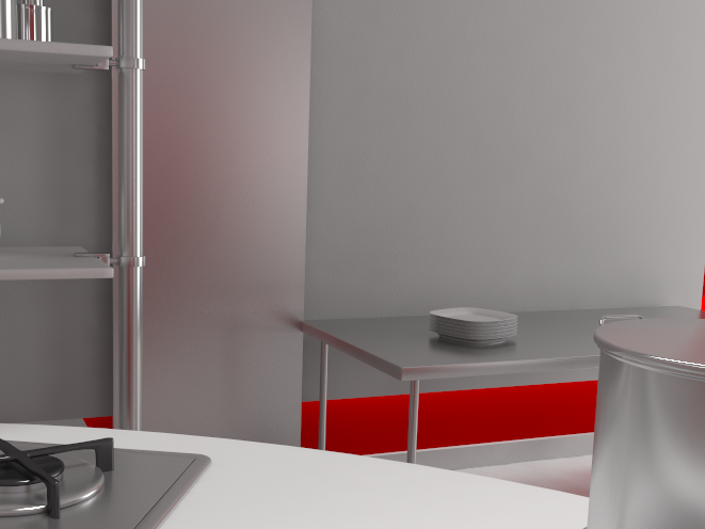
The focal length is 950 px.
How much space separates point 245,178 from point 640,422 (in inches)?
93.4

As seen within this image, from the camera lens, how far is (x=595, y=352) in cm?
265

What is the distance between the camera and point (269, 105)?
113 inches

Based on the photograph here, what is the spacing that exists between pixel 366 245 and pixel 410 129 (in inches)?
16.1

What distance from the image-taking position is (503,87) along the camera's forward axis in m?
3.27

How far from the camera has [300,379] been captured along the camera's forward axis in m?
3.01

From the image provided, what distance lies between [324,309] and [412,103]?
0.73m

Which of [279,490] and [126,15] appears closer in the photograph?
[279,490]

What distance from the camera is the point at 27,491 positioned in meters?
0.82

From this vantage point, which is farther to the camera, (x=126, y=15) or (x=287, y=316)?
(x=287, y=316)

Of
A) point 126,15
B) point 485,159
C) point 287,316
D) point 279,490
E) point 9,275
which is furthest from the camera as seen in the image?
point 485,159

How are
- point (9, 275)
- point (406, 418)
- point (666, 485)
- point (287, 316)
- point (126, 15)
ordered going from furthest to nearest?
point (406, 418), point (287, 316), point (126, 15), point (9, 275), point (666, 485)

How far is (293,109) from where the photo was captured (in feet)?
9.52

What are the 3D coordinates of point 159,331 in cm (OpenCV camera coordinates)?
(-58, 20, 281)

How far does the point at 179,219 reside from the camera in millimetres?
2794

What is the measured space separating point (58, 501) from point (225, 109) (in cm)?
214

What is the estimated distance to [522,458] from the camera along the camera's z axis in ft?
12.6

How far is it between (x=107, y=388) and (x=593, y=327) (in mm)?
1545

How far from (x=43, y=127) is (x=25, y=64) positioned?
0.29 m

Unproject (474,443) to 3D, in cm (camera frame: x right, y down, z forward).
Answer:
(48, 71, 375)

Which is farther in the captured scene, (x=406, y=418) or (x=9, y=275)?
(x=406, y=418)

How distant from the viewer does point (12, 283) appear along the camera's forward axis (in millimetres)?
2687

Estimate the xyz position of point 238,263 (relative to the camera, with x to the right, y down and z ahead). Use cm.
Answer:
(-35, 0, 288)
